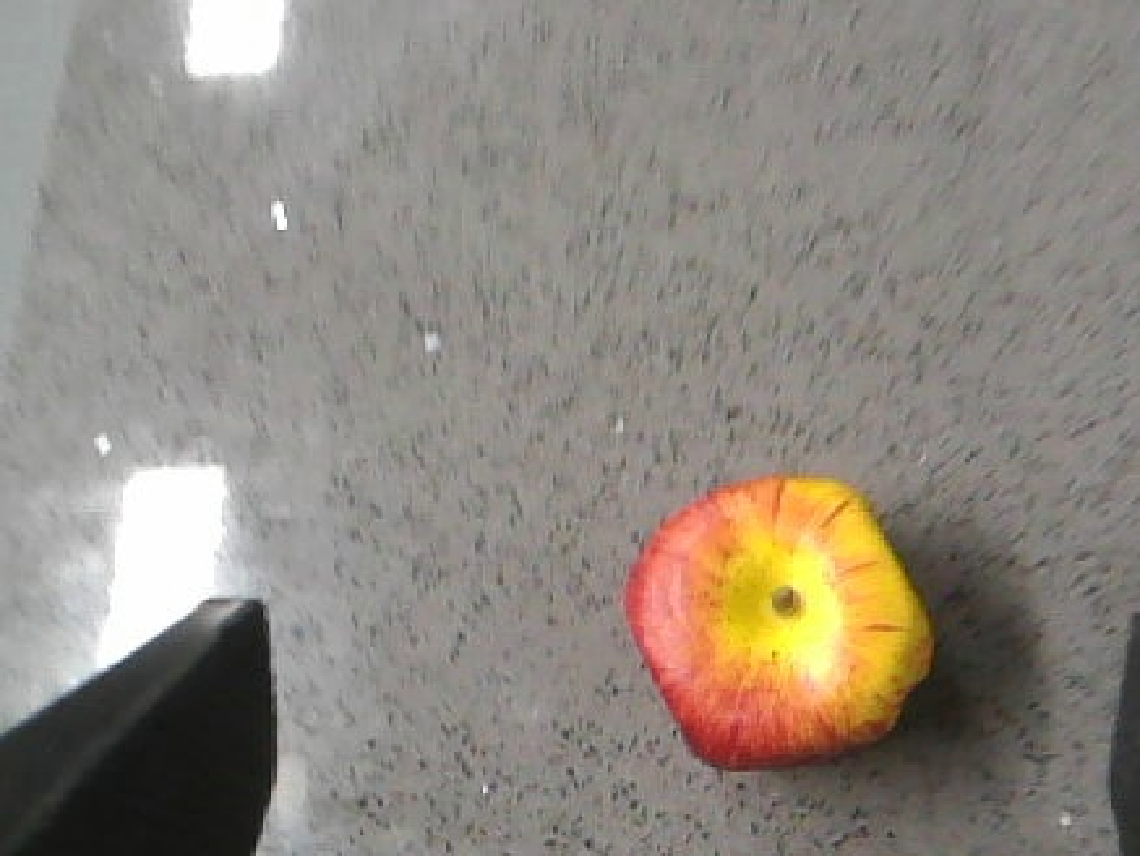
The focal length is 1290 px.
To grasp the apple @ (781, 622), what opening width is needed? (Unit: centimeters)
about 5.7 cm

Depth of the apple @ (781, 622) from the viewer? (Unit: centimeters)
about 27.3 cm

